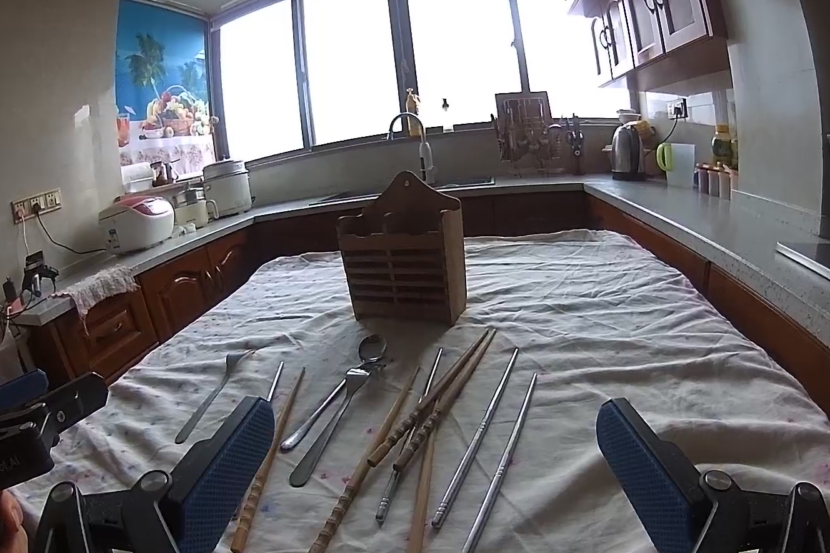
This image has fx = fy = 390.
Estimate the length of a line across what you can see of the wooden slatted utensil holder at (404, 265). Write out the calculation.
Physical span ≈ 19.5 cm
Edge pixels: (398, 174), (404, 320)
Apparent span = √((404 - 398)² + (320 - 174)²) = 146 px
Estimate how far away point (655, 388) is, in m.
0.29
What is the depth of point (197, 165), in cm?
205.4
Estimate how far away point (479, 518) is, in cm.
20.4
